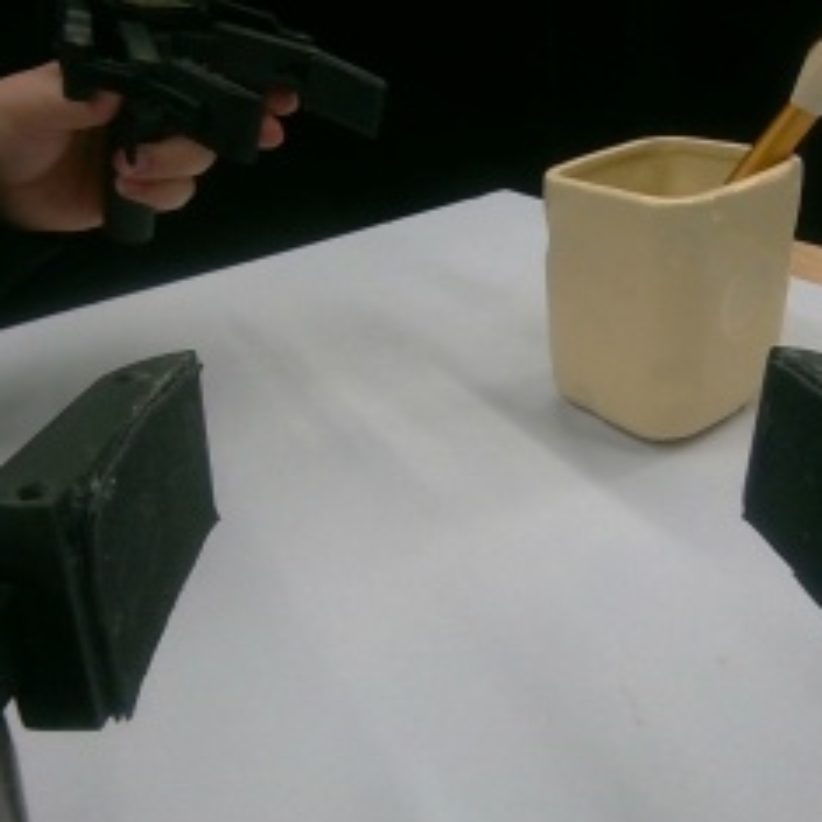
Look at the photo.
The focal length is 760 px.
Estimate the distance from the camera to the cup @ column 669, row 278. Use centimetres. No need to be exact.
The camera is separated from the cup @ column 669, row 278 by 29 cm.
Estimate the distance from the camera to the brush @ column 806, row 96. Use centimetres. No need to be exact.
The camera is separated from the brush @ column 806, row 96 by 29 cm.
the cup @ column 669, row 278 broader than 7.8 cm
yes
What's the as-the-crow-flies distance from the brush @ column 806, row 96 to the cup @ column 669, row 278, in centimetres? No need to be exact.
The actual distance between the brush @ column 806, row 96 and the cup @ column 669, row 278 is close to 9 cm.
